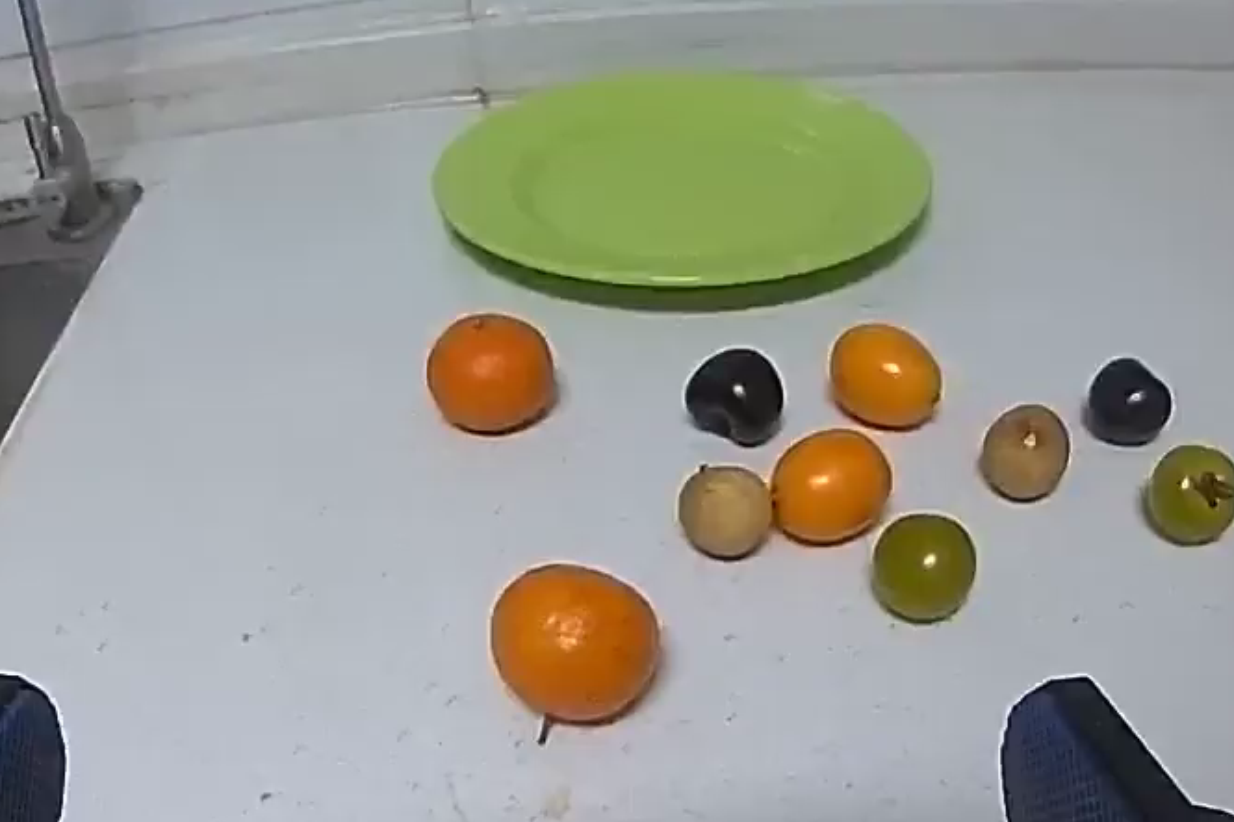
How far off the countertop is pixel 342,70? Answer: 26 mm
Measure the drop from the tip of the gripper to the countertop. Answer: 123 mm
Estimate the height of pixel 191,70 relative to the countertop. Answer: 37 mm
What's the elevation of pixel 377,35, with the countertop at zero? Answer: 43 mm
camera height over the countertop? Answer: 224 mm
